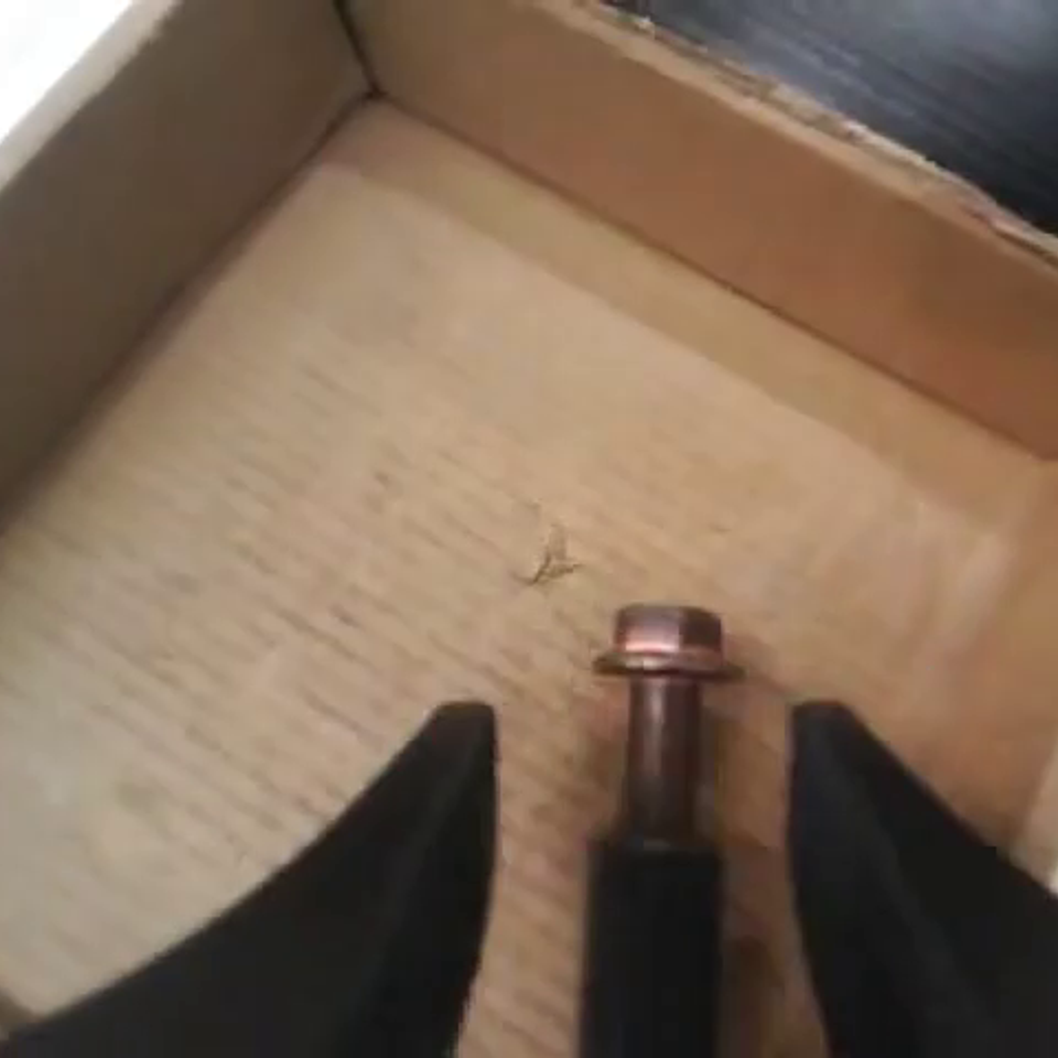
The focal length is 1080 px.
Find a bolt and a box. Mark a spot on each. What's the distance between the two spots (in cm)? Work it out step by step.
Bolt: pixel (666, 651), depth ≈ 14.7 cm
Box: pixel (347, 386), depth ≈ 18.0 cm
Offset across the image ≈ 6.5 cm
Depth offset = 18.0 - 14.7 = 3.3 cm
Distance = sqrt(offset across the image^2 + depth offset^2) = sqrt(6.5^2 + 3.3^2) = 7.3 cm
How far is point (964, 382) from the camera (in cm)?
17.1
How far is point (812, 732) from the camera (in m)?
0.107
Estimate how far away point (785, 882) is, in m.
0.156
